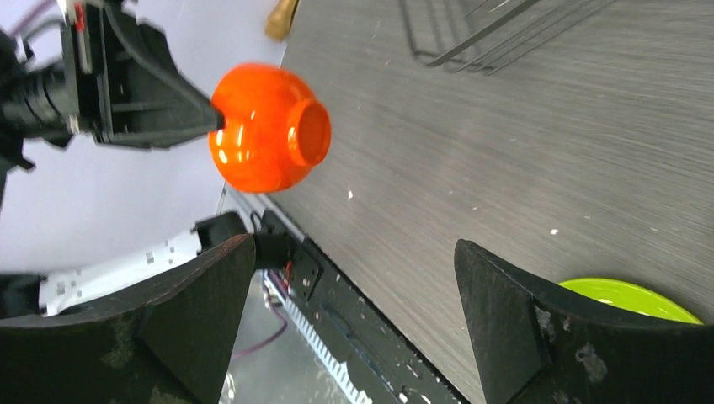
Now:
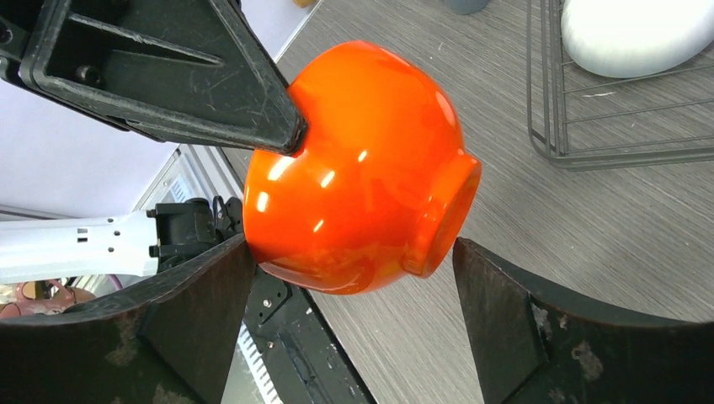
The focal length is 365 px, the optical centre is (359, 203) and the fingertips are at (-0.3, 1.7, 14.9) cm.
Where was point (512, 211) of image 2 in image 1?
[457, 129]
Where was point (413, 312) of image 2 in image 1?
[410, 245]
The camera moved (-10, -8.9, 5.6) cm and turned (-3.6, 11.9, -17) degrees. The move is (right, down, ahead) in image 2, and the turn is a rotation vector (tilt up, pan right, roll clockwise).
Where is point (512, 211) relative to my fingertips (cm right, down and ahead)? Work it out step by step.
Same point in image 1: (457, 129)
Lens distortion: small
With the camera's turn undone = (457, 129) rotated by (3.6, -11.9, 17) degrees = (401, 129)
Shift in x = 401 − 512 = -111 px
Pixels from centre = 401 − 359 = 42 px
Depth = (focal length × move right − pixels from centre × move ahead) / shift = (365 × (-10) − 42 × 5.6) / (-111) = (-3650 − 235.2) / (-111) = -3885.2 / (-111) = 35.0 cm
Right of the camera = (x − centre x) × depth / focal length = (512 − 359) × 35.0 / 365 = 14.7 cm
Down from the camera = (y − centre y) × depth / focal length = (211 − 203) × 35.0 / 365 = 0.8 cm
From the fingertips = (right, down, depth) − fingertips = (14.7, 0.8, 35.0) − (-0.3, 1.7, 14.9) = (15.0, -0.9, 20.1) cm
Is that point where the fingertips would close? no
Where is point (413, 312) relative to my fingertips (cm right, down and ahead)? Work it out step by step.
Same point in image 1: (410, 245)
Lens distortion: small
With the camera's turn undone = (410, 245) rotated by (3.6, -11.9, 17) degrees = (324, 224)
Shift in x = 324 − 413 = -89 px
Pixels from centre = 324 − 359 = -35 px
Depth = (focal length × move right − pixels from centre × move ahead) / shift = (365 × (-10) − (-35) × 5.6) / (-89) = (-3650 − (-196)) / (-89) = -3454 / (-89) = 38.8 cm
Right of the camera = (x − centre x) × depth / focal length = (413 − 359) × 38.8 / 365 = 5.7 cm
Down from the camera = (y − centre y) × depth / focal length = (312 − 203) × 38.8 / 365 = 11.6 cm
From the fingertips = (right, down, depth) − fingertips = (5.7, 11.6, 38.8) − (-0.3, 1.7, 14.9) = (6.0, 9.9, 23.9) cm
Is that point where the fingertips would close? no
